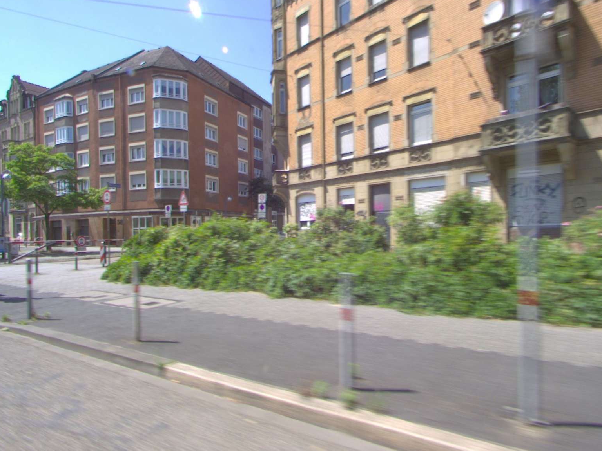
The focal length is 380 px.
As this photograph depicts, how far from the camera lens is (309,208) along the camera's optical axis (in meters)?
22.8

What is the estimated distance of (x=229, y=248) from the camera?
10.0 m

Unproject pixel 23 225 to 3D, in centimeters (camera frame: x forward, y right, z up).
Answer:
(4908, -3381, -1)

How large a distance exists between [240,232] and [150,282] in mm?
2776

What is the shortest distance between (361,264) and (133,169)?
35.7m

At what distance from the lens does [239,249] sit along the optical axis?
10127 mm

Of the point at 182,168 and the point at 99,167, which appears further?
the point at 99,167

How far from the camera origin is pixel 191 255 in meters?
10.9

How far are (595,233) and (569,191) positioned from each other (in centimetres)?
683

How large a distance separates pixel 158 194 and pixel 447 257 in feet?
111

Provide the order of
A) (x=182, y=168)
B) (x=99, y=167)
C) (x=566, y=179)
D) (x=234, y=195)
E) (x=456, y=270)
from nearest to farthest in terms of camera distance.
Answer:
(x=456, y=270) < (x=566, y=179) < (x=182, y=168) < (x=99, y=167) < (x=234, y=195)

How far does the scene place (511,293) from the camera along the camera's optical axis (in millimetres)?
5877

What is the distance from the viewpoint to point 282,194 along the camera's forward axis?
24.2 metres

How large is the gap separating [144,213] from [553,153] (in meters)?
32.6

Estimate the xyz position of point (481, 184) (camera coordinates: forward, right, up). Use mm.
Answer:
(14755, 7118, 1545)

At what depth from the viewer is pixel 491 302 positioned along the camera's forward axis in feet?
19.3

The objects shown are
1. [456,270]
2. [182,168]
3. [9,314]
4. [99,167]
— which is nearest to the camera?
[456,270]

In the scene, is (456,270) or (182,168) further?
(182,168)

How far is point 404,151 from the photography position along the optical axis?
687 inches

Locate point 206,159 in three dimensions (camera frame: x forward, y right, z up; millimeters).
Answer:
(41063, -9836, 6679)

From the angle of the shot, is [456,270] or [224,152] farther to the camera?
[224,152]

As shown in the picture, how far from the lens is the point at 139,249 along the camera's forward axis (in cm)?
1273

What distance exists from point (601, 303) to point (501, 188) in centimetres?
968
